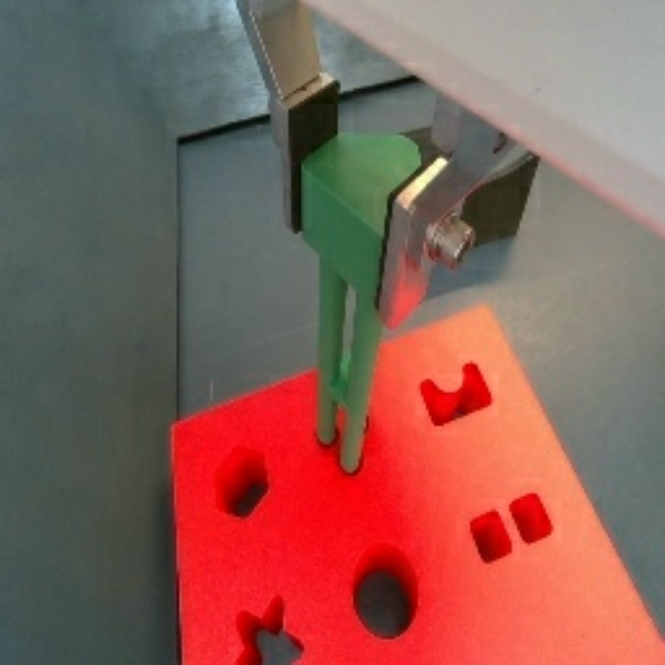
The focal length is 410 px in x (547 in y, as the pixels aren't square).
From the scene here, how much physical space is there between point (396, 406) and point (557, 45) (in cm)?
21.2

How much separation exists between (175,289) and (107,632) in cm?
22.2

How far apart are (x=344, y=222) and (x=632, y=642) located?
0.684 feet

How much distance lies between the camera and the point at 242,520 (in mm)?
236

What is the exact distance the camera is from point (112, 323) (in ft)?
1.029

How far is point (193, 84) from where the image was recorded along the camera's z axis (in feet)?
1.589

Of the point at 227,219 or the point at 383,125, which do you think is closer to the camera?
the point at 227,219

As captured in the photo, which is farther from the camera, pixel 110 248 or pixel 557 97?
pixel 110 248

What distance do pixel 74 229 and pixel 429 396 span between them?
29.3 centimetres

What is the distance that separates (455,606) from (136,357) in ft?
0.845

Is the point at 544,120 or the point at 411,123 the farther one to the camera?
the point at 411,123

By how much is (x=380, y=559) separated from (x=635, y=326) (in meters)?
0.264

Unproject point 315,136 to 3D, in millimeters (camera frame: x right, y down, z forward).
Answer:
(-3, -52, 141)

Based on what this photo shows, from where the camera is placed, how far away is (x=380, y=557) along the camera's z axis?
23.9 cm

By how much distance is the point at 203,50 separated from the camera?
1.572ft

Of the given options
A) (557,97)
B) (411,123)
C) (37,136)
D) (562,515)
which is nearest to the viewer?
(557,97)

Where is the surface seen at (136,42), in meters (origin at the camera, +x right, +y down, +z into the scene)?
(-0.220, -0.257, 0.471)

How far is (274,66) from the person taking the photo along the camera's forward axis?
0.124 metres

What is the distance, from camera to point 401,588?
0.835 ft

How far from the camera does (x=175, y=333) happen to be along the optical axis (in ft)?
1.168

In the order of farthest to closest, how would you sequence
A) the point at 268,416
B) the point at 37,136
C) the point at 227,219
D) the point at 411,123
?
1. the point at 411,123
2. the point at 227,219
3. the point at 37,136
4. the point at 268,416

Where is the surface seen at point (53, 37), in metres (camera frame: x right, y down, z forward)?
(-0.271, -0.223, 0.402)

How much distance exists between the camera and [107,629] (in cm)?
22.5
